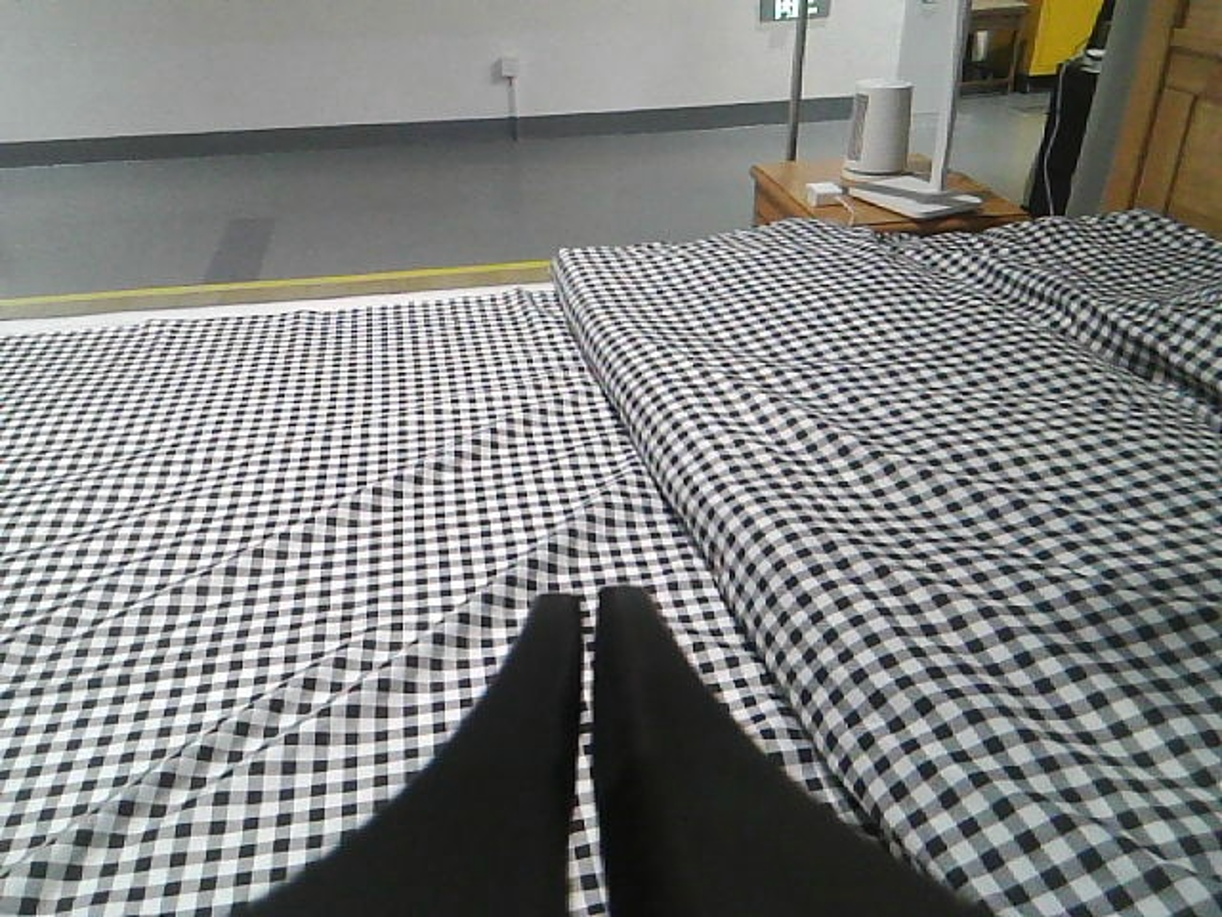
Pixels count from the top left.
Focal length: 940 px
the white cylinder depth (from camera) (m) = 1.92
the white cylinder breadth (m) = 0.11
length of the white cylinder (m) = 0.18
